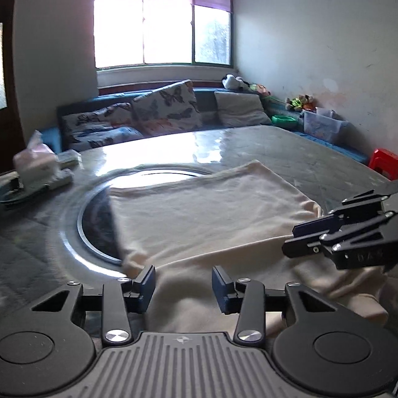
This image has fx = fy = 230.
how far away is the table at (x=290, y=147) from the camera in this shot
Use meters.
Answer: Approximately 0.602 m.
Which object has the greater depth, pixel (x=298, y=65) or the cream garment at (x=214, y=214)?
Answer: Pixel (x=298, y=65).
Estimate depth: pixel (x=324, y=58). Use meters.
Answer: Approximately 1.806 m.
What's the range from the camera to pixel (x=160, y=198)? Use meters.
Answer: Approximately 0.336 m.
dist pixel (x=76, y=149) to the table at (x=290, y=147)? Use meters.
Answer: Approximately 1.476 m.
So how far away from us is pixel (x=25, y=176) in this picture? Use meters.
Answer: Approximately 0.341 m.
